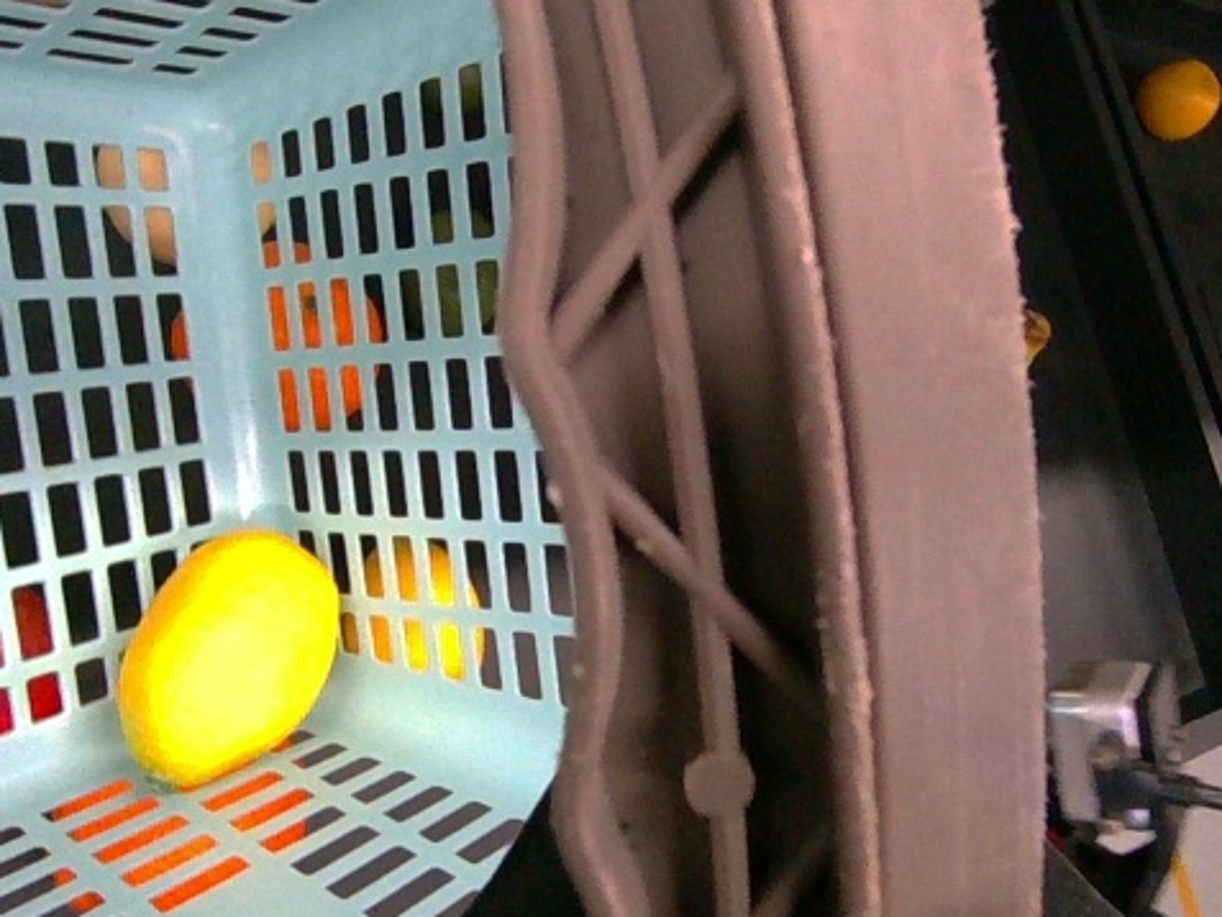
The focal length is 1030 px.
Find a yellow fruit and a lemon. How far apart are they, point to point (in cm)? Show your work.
Yellow fruit: at (231, 651), depth: about 29.5 cm
Lemon: at (441, 580), depth: about 32.9 cm
Gap across the image: about 5.7 cm
Depth gap = 32.9 - 29.5 = 3.4 cm
Total distance = sqrt(gap across the image^2 + depth gap^2) = sqrt(5.7^2 + 3.4^2) = 6.6 cm
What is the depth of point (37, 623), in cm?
29.9
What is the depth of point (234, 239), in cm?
32.9
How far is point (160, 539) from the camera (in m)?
0.315
